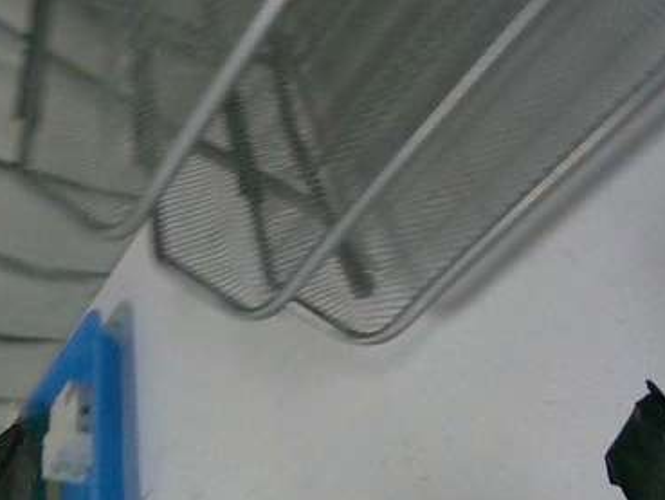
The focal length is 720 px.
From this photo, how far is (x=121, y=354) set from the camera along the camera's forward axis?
0.631 metres

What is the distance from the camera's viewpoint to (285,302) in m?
0.291

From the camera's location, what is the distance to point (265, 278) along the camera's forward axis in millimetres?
302

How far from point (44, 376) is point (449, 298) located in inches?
22.70

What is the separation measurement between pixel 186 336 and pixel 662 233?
36.8cm

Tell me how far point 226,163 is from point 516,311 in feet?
0.491

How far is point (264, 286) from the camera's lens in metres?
0.298

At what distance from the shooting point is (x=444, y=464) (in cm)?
31.6

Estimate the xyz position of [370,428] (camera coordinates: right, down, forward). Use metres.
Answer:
(0.018, 0.089, 0.359)

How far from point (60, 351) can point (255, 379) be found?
39.3 cm

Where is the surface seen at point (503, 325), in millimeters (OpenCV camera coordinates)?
(72, 32, 315)

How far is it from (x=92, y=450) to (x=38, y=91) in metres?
0.367

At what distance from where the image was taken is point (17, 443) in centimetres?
8.7

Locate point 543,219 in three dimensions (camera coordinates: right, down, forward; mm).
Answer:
(88, -13, 316)

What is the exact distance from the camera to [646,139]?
29.0 centimetres

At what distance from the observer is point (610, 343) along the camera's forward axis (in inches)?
10.86

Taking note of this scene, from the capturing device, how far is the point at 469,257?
316 millimetres

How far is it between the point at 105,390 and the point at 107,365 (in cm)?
2.7
